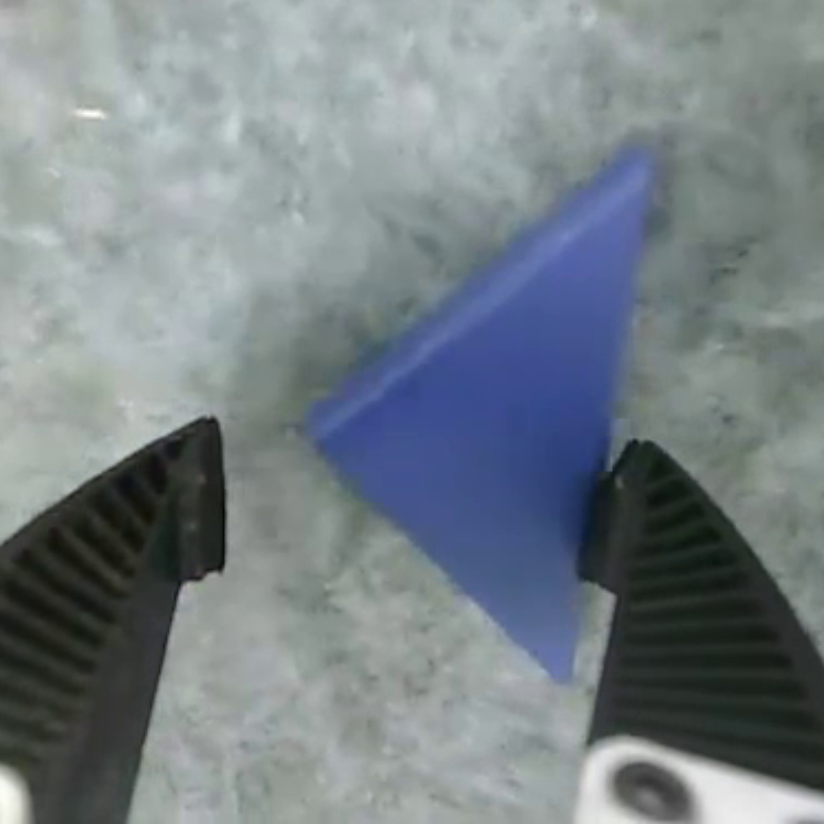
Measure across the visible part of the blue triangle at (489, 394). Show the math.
Actual size ~ 3.2 cm
Edges: (357, 372), (611, 415)
Apparent size = sqrt((611 - 357)**2 + (415 - 372)**2) = 258 px
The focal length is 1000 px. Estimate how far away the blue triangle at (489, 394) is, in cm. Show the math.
Depth = focal length * actual size / apparent size = 1000 * 3.2 / 258 = 12.4 cm
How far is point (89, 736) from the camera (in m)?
0.084
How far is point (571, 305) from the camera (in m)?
0.120
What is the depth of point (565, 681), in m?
0.147
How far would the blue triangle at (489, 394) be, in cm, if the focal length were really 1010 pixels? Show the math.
Depth = focal length * actual size / apparent size = 1010 * 3.2 / 258 = 12.5 cm
